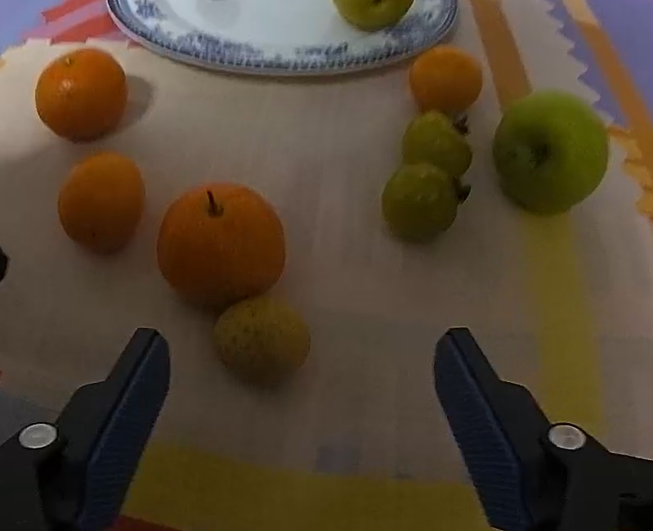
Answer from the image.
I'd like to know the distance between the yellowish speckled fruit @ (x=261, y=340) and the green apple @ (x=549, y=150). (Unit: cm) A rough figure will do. About 13cm
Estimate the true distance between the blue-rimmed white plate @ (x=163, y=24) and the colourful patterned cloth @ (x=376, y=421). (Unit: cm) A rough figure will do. About 22cm
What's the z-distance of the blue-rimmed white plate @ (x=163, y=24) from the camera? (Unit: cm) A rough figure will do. About 24cm
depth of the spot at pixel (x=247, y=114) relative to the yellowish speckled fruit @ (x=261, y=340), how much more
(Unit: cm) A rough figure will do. About 8cm
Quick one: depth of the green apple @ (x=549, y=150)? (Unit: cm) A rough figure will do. About 17cm
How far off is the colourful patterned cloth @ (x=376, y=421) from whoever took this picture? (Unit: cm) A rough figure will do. About 15cm
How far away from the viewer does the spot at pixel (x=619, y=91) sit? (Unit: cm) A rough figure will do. About 26cm
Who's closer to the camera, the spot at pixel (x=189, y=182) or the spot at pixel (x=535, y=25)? The spot at pixel (x=189, y=182)
